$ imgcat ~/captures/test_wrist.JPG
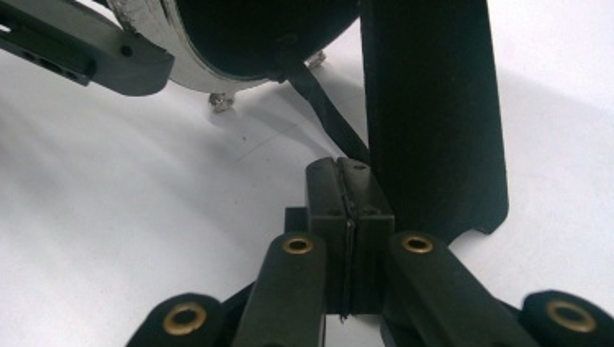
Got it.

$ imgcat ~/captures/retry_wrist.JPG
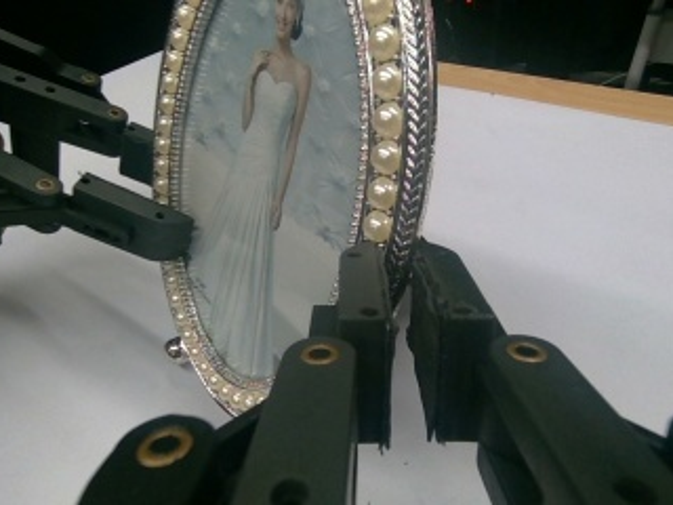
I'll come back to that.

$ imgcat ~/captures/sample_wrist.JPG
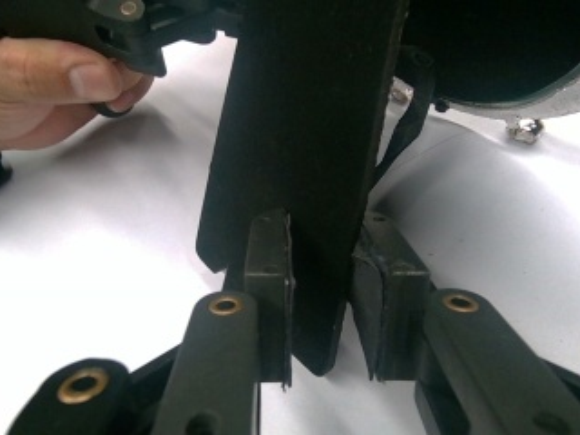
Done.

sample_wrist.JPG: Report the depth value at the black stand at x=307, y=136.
Roughly 3.7 inches.

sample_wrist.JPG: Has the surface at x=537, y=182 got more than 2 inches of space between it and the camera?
Yes.

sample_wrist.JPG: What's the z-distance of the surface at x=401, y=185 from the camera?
Roughly 6.3 inches.

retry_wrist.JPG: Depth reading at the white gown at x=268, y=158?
Roughly 5.4 inches.

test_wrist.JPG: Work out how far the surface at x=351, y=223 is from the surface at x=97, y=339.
Roughly 3.7 inches.

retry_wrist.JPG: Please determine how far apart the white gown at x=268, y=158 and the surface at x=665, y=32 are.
Roughly 66.7 inches.

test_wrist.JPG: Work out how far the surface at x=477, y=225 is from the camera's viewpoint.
Roughly 5.4 inches.

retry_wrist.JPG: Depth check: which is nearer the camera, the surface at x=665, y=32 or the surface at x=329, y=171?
The surface at x=329, y=171.

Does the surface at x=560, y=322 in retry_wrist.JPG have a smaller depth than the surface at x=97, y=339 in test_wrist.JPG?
No.

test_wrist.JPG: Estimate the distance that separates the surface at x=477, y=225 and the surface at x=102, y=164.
Roughly 6.1 inches.

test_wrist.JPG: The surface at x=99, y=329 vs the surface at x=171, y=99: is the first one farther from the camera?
No.

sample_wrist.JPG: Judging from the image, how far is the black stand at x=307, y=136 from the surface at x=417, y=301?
Roughly 1.8 inches.

